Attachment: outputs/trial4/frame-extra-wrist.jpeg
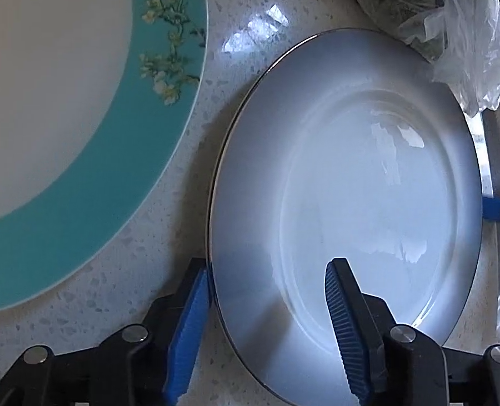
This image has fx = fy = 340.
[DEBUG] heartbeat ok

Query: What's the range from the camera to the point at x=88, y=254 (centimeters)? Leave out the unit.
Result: 10.1
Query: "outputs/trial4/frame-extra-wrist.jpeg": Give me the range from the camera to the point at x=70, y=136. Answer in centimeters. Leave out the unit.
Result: 10.8
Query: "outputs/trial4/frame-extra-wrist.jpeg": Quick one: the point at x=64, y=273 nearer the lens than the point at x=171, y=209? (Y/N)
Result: Y
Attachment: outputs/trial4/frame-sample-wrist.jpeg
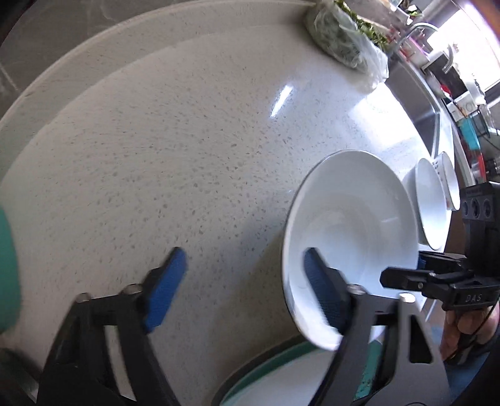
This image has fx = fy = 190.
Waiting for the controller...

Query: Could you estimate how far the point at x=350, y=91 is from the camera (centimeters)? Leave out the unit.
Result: 25.9
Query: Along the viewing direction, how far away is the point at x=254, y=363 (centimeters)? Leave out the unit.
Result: 13.8
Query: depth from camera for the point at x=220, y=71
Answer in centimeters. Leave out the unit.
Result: 19.0
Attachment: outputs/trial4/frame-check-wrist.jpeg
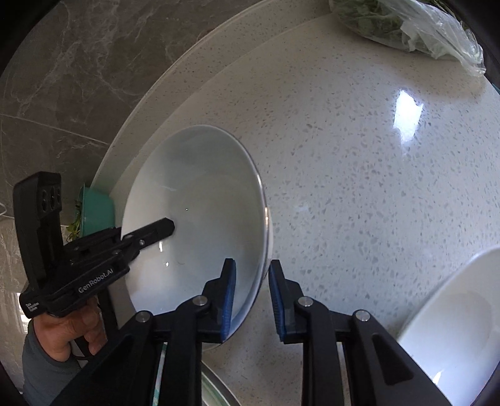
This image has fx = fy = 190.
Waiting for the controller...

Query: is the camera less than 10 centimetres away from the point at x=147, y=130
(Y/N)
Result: N
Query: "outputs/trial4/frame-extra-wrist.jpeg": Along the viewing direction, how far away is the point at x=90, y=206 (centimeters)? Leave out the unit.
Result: 10.6
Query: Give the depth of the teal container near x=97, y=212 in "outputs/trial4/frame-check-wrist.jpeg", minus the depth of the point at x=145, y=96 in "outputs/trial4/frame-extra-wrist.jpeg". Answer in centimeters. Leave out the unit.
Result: 20.1
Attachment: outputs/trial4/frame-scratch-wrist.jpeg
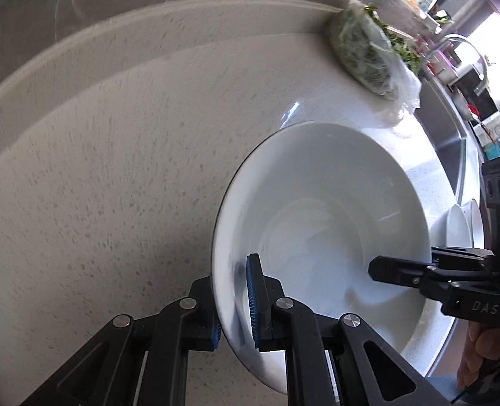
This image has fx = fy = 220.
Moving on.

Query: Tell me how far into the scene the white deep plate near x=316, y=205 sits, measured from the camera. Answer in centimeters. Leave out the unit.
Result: 15.7
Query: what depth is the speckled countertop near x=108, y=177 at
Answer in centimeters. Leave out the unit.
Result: 12.7
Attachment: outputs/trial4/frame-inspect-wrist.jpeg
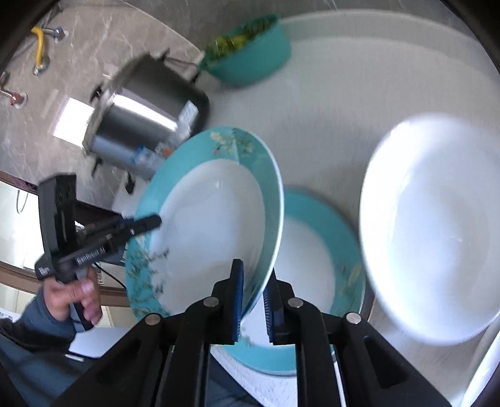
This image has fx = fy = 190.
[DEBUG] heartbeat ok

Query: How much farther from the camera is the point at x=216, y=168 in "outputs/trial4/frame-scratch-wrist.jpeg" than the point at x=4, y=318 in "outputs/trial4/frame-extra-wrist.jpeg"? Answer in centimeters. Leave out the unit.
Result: 5.3
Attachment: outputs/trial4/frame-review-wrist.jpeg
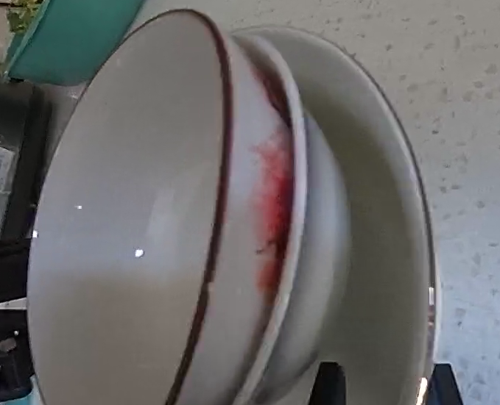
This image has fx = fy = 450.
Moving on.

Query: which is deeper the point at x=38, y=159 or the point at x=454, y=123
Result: point at x=38, y=159
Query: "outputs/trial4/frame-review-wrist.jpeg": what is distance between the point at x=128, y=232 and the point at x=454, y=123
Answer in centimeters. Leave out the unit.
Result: 11.8
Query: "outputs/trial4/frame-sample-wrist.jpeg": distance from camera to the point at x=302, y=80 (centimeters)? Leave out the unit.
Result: 22.8
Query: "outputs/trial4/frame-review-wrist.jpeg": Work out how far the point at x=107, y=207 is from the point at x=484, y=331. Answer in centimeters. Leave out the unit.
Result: 13.2
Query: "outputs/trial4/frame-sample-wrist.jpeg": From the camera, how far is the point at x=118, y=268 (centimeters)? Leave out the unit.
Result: 12.7
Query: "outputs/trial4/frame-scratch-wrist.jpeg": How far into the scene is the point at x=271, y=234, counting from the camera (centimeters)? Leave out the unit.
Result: 14.5
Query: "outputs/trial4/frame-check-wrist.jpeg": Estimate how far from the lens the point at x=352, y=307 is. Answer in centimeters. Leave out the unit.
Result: 10.5
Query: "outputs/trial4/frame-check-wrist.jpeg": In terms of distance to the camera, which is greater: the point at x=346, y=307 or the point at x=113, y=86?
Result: point at x=113, y=86
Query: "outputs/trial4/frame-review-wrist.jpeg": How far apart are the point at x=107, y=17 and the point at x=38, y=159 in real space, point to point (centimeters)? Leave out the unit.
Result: 19.1
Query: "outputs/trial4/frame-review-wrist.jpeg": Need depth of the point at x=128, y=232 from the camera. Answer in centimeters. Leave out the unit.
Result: 15.6
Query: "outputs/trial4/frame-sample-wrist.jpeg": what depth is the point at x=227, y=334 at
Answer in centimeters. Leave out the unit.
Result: 13.9
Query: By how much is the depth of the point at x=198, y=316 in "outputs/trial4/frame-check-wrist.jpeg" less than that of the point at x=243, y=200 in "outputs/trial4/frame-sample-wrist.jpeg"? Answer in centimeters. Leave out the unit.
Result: 10.0
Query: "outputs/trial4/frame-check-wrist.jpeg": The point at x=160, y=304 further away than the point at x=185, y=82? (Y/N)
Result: N
